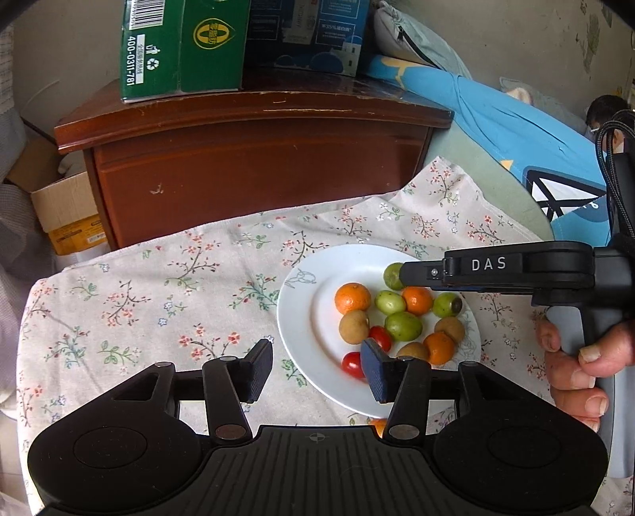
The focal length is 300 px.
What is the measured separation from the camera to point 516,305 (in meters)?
0.329

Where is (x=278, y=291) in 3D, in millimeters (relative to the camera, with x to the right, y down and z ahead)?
(-40, 17, 294)

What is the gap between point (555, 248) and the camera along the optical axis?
102 mm

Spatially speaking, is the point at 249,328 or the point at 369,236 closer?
the point at 249,328

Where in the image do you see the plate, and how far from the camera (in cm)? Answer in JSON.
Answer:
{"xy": [302, 318], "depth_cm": 25.8}

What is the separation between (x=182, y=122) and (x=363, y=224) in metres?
0.263

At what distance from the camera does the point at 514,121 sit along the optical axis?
279 millimetres

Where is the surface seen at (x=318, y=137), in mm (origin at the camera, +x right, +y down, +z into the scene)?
(0, -158, 317)

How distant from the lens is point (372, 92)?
1.059ft

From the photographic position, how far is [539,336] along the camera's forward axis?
14.7 centimetres

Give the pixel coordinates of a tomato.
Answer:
[353,364]

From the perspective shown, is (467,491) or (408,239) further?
(408,239)

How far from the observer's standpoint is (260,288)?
292 millimetres

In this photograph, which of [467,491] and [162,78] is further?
[162,78]

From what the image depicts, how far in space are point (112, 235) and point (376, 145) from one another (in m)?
0.351

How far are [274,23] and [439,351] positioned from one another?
0.551 metres

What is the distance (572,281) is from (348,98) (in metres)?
0.279

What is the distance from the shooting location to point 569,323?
127mm

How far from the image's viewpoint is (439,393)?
89 mm
